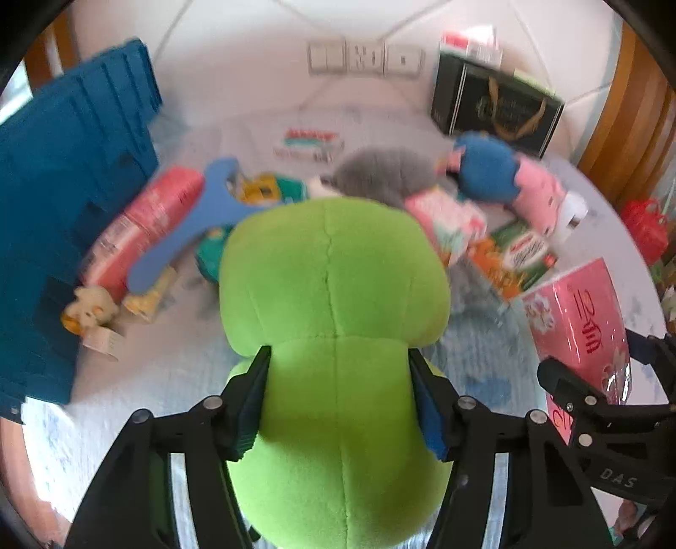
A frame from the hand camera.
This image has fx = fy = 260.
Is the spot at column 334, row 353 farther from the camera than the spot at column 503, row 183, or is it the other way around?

The spot at column 503, row 183

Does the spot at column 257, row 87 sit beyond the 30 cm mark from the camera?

Yes

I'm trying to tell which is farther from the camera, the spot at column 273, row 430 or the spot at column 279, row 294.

The spot at column 279, row 294

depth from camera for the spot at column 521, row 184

26.4 cm

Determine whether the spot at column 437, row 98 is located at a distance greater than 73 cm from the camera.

No

